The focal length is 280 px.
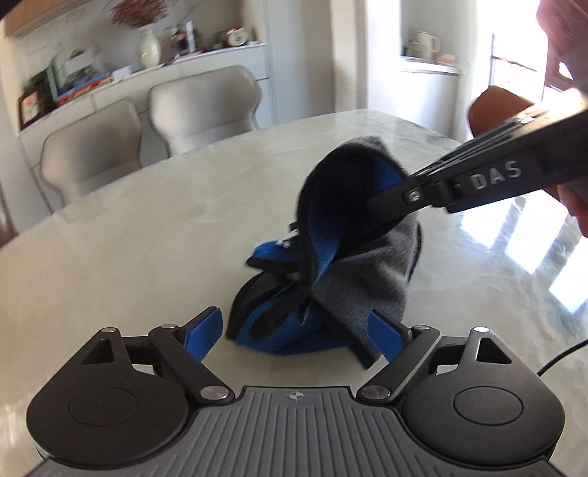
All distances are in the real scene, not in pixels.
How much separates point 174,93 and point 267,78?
0.496m

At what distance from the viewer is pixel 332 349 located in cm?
19.8

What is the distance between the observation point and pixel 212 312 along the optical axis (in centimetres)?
11.8

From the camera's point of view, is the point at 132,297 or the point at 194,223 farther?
the point at 194,223

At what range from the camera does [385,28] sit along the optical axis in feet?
3.215

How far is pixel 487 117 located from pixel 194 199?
901 millimetres

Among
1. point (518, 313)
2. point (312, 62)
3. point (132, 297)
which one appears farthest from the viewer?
point (312, 62)

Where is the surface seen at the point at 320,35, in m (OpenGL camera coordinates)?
(0.125, 1.103, -1.107)

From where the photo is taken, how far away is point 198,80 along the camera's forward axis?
35.52 inches

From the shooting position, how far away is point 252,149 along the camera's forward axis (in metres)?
0.495

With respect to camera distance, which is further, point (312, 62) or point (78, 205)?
point (312, 62)

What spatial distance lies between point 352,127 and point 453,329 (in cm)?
49.9

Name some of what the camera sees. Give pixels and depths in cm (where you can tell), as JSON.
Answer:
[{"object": "black cable", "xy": [556, 357]}, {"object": "towel", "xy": [330, 264]}, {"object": "marble table", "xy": [129, 238], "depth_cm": 32.2}]

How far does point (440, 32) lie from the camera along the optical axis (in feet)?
4.811

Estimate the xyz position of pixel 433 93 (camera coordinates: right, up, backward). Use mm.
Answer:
(988, 1116, -1574)

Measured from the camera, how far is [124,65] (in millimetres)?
977

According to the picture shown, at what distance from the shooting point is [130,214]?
0.367 metres

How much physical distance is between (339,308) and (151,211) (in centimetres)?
32.8
